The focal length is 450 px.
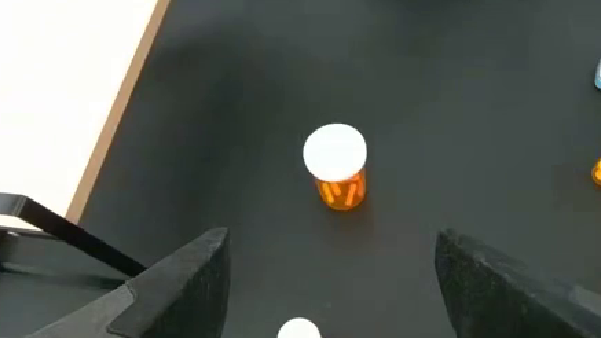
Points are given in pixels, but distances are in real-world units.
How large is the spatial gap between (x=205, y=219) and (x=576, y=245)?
0.293 m

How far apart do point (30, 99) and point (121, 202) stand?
15.0 cm

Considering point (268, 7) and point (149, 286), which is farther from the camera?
point (268, 7)

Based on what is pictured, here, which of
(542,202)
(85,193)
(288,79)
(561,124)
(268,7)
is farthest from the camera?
(268,7)

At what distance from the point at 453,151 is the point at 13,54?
34.8 centimetres

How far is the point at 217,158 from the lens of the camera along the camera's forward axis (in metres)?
0.421

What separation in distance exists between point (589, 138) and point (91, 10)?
398 mm

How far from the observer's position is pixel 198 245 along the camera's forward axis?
0.311 feet

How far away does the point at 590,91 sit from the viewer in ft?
1.255

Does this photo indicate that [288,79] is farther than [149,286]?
Yes

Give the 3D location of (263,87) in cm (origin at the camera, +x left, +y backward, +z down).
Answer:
(3.8, -45.1, -8.2)

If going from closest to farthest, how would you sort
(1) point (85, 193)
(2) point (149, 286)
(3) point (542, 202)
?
(2) point (149, 286)
(1) point (85, 193)
(3) point (542, 202)

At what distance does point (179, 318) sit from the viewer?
0.073 meters

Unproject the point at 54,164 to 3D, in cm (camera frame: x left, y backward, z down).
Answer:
(14.5, -25.9, -0.3)

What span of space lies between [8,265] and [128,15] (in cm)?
26.4

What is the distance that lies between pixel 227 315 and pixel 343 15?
324 millimetres

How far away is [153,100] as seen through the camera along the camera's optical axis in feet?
1.546

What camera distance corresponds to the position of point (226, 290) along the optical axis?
10.1 centimetres

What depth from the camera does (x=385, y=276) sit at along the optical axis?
34.0cm

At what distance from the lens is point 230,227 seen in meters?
0.384

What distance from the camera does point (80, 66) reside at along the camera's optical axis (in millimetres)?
295

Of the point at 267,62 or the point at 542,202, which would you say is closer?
the point at 542,202

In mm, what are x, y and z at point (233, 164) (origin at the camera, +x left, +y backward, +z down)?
(63, -414, -4)
